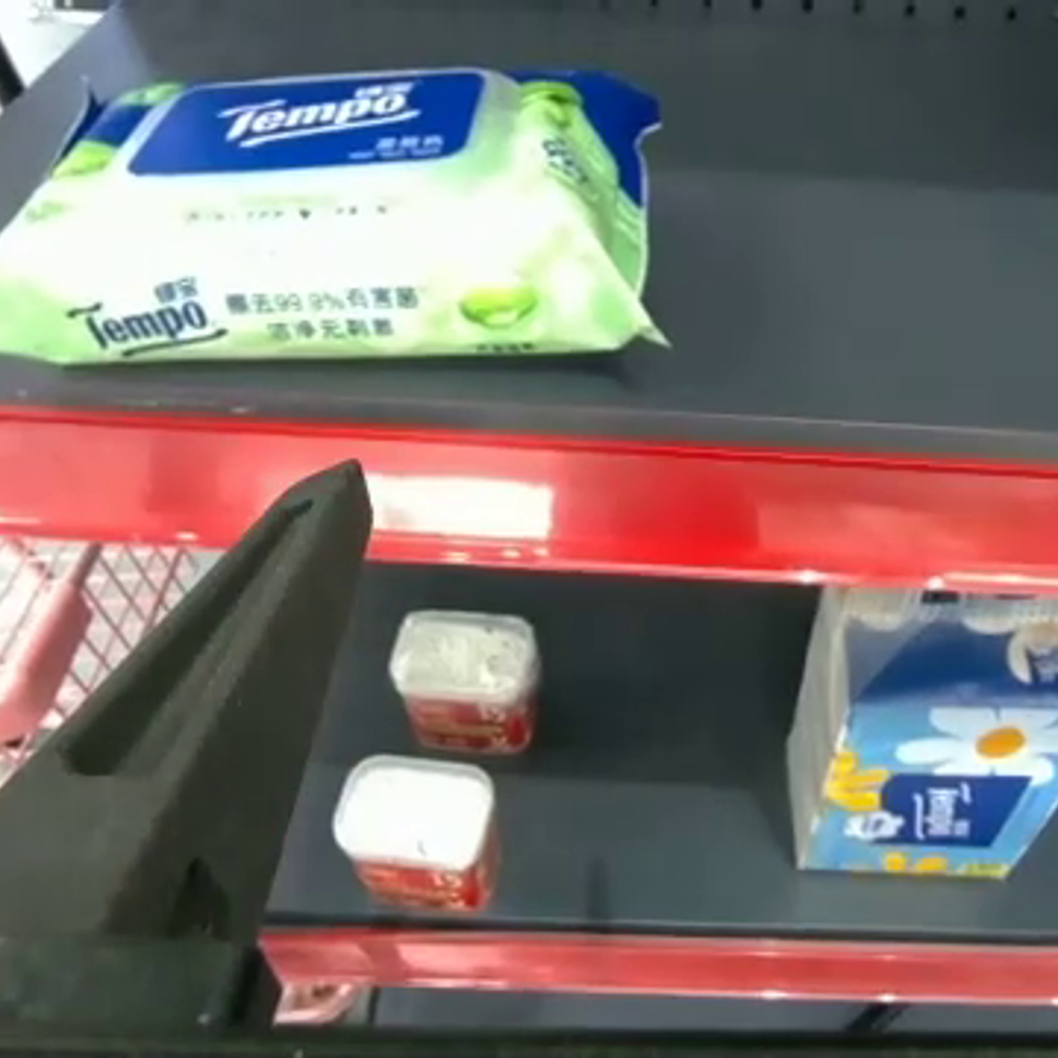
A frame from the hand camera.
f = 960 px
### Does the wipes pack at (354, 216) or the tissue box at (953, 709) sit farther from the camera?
the tissue box

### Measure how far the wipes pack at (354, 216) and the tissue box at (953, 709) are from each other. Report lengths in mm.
363 millimeters

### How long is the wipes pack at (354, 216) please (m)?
0.18 meters

